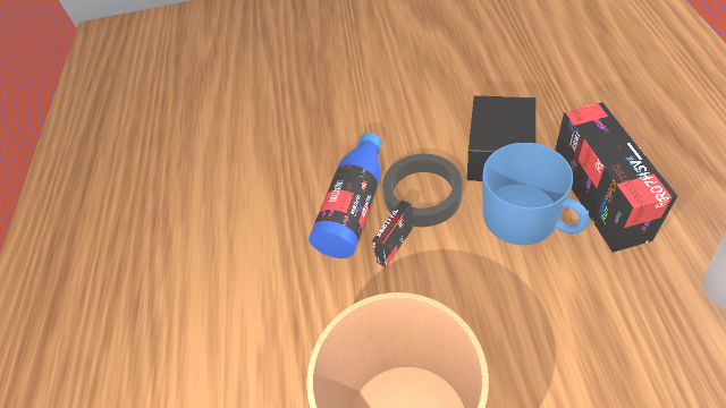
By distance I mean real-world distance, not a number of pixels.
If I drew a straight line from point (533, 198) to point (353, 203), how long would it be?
~218 millimeters

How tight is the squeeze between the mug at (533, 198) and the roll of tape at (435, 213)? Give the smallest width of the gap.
~27 millimeters

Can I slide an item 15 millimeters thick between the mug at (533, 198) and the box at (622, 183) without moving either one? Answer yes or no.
yes

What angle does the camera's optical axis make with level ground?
~52°

